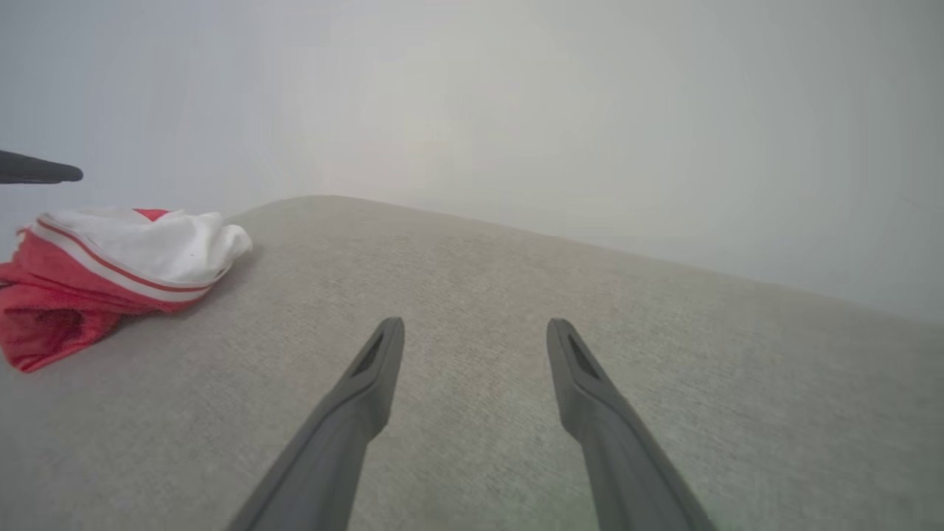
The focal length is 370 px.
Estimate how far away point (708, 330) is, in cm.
21.2
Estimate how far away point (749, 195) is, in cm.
36.8
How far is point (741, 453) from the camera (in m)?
0.15
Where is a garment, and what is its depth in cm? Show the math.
Pixel: (110, 273)
Endpoints: (90, 210), (134, 315)
Apparent size = √((134 - 90)² + (315 - 210)²) = 114 px
Actual size ≈ 7.9 cm
Depth = focal length × actual size / apparent size = 370 × 7.9 / 114 = 25.6 cm
